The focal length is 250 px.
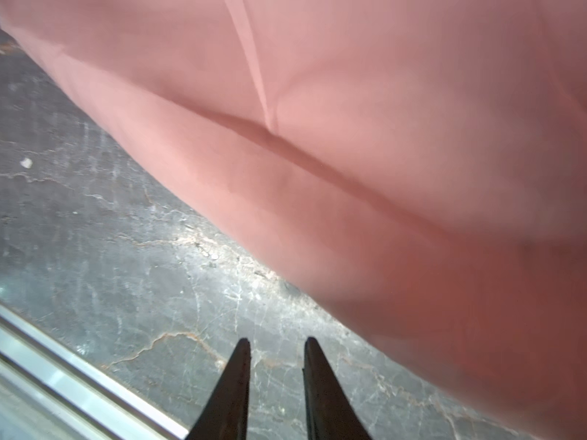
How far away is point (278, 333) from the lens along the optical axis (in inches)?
6.15

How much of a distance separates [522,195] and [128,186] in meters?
0.221

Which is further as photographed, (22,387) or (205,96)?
(22,387)

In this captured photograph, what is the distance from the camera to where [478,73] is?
123 mm

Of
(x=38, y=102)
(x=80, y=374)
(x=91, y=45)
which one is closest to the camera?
(x=91, y=45)

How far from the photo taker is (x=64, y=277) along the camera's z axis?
0.569ft

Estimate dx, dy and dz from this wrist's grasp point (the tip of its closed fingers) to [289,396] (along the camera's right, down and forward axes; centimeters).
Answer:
(0.6, 5.7, 6.5)

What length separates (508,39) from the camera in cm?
12.0

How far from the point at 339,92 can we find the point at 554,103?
0.096 meters

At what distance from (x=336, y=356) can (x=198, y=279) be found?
3.82 inches

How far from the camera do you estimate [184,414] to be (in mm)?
174

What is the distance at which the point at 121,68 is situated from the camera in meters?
0.108

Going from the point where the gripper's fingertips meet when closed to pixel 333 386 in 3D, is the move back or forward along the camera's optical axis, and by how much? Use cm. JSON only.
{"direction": "back", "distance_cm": 2.4}

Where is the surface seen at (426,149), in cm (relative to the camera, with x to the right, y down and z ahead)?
(6.4, -3.2, 12.6)

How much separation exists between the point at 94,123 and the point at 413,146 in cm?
19.7

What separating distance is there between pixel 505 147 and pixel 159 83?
0.166 metres

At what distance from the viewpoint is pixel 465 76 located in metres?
0.123

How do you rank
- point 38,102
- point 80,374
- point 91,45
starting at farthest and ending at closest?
point 80,374, point 38,102, point 91,45

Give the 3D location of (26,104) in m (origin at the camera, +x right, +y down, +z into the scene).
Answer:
(-0.193, -0.078, 0.160)

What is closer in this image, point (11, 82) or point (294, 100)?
point (294, 100)

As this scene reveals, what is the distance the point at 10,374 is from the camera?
19.2cm

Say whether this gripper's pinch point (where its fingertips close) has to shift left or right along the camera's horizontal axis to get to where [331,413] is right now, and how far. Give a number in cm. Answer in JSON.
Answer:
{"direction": "right", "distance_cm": 1.8}

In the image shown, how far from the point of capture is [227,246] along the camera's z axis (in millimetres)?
154

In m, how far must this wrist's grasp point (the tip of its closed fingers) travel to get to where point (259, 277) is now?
0.061

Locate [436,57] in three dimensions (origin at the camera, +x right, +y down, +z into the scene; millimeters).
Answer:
(68, -73, 123)

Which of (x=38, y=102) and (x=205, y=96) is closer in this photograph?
(x=205, y=96)

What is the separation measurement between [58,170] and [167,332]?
134 mm
